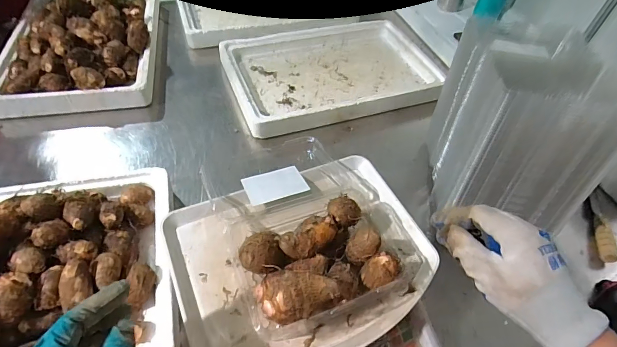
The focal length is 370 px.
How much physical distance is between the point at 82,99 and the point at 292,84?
425mm

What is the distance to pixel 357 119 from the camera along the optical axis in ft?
2.575

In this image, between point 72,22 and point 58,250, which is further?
point 72,22

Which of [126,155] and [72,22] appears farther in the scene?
[72,22]

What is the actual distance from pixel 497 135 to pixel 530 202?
124 mm

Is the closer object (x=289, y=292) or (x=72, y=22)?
(x=289, y=292)

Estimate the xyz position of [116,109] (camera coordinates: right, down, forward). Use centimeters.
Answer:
(-39.0, -13.0, 74.8)

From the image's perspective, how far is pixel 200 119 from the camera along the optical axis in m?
0.763

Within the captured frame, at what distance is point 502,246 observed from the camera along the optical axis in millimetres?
309

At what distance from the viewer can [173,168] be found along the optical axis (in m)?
0.673

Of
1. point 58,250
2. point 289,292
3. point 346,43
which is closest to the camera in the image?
point 289,292

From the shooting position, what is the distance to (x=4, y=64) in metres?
0.774

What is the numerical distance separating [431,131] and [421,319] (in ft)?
1.257

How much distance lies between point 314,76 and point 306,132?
0.630 ft

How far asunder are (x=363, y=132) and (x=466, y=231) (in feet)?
1.508

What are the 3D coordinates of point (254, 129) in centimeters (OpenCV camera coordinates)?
(-10.5, -8.6, 72.0)

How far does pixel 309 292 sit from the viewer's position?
344 mm

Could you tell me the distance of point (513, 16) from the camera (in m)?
1.091

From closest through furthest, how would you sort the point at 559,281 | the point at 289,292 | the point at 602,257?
the point at 559,281 → the point at 289,292 → the point at 602,257

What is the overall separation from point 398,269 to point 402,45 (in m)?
0.740

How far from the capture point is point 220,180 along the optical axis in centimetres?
64.7

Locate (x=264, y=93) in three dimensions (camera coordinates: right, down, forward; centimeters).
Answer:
(-9.5, -17.3, 80.1)

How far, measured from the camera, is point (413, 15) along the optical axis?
1.152 metres
